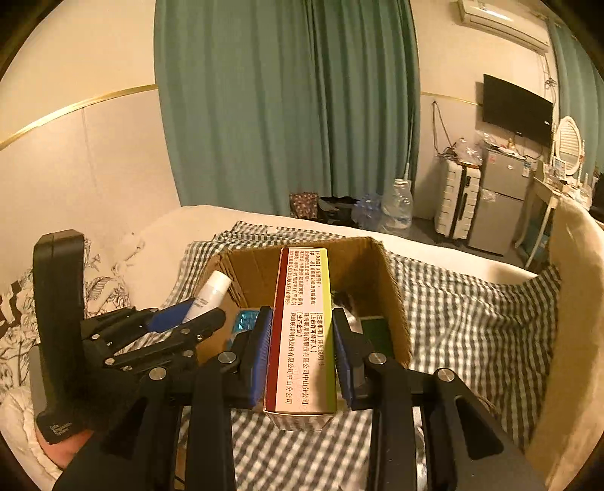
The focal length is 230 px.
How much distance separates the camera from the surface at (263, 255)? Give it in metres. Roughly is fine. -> The camera is 0.38 metres from the surface at (263, 255).
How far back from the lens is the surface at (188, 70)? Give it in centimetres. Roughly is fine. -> It's roughly 71 centimetres from the lens.
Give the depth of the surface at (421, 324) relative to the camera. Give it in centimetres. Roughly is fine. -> The surface at (421, 324) sits about 37 centimetres away.
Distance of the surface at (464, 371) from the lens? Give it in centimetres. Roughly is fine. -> 28 centimetres.
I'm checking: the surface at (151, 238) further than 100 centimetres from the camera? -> no
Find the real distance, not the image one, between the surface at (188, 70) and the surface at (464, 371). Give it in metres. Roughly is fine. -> About 1.36 metres, straight-line.
